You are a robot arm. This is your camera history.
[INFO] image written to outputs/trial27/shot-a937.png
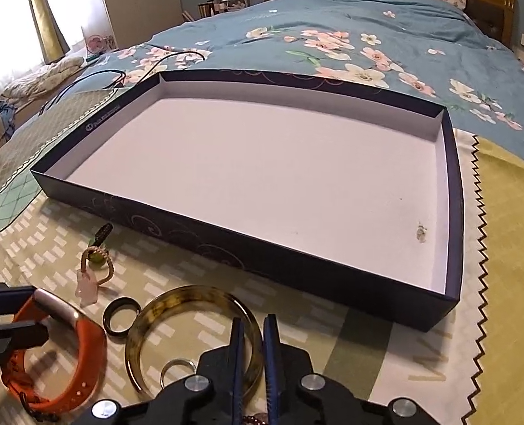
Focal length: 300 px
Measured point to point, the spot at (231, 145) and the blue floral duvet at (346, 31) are 726 millimetres apart.
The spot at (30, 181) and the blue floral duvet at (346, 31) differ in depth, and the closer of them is the spot at (30, 181).
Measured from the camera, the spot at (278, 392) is 72 millimetres away.
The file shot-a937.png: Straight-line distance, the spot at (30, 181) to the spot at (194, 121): 187 millimetres.
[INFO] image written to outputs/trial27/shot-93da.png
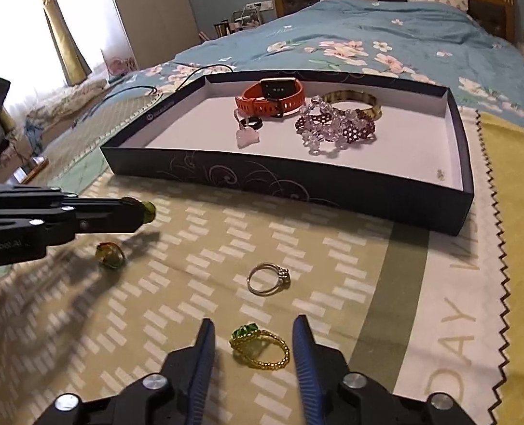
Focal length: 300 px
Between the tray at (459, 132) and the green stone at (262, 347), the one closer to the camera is the green stone.
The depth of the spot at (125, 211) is 171 millimetres.
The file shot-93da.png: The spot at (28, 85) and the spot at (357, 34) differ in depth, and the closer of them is the spot at (357, 34).
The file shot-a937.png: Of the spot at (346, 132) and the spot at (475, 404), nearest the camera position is the spot at (475, 404).
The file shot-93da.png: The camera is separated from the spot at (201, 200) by 210 millimetres.
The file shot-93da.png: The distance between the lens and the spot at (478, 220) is 154 millimetres.
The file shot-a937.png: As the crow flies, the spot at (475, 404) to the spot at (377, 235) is 105 millimetres.
